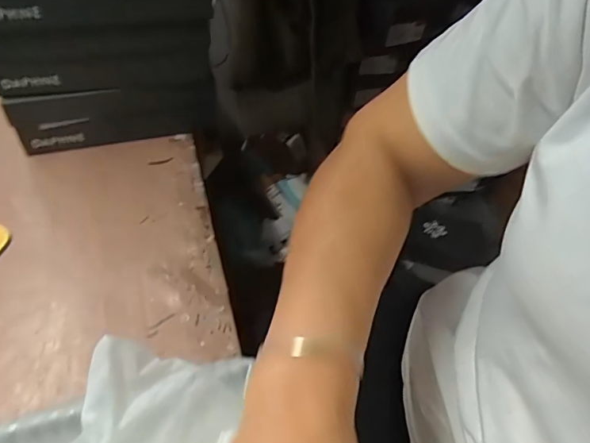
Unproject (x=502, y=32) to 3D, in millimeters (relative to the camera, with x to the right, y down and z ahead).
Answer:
(111, -102, 245)

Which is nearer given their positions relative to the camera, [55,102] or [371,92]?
[55,102]

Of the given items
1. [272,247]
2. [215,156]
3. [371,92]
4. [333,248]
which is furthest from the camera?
[371,92]

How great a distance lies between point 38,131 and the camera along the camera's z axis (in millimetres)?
606

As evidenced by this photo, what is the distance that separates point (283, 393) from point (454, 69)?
0.205 metres

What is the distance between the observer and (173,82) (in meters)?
0.625

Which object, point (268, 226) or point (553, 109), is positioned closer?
point (553, 109)

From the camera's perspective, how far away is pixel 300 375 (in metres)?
0.220

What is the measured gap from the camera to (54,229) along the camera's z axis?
55.2 cm

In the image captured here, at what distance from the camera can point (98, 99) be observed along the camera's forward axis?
1.988 feet

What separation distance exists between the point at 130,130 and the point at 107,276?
0.893 feet

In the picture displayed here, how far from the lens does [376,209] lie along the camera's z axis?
29.9 centimetres

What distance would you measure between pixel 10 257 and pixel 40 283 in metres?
0.057

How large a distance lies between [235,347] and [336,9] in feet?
2.873

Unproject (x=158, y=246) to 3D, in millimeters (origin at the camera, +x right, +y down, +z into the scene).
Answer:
(-171, 31, 541)

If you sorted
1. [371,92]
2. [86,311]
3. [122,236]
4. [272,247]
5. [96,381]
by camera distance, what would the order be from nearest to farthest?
[96,381] < [86,311] < [122,236] < [272,247] < [371,92]

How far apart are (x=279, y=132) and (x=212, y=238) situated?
66.1 cm

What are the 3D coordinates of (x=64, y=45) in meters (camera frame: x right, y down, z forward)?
(-0.289, -0.220, 0.528)

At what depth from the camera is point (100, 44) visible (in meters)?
0.538

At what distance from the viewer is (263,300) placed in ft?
2.631

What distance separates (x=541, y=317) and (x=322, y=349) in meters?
0.110

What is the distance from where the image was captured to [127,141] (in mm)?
675

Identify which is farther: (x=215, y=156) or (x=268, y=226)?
(x=268, y=226)
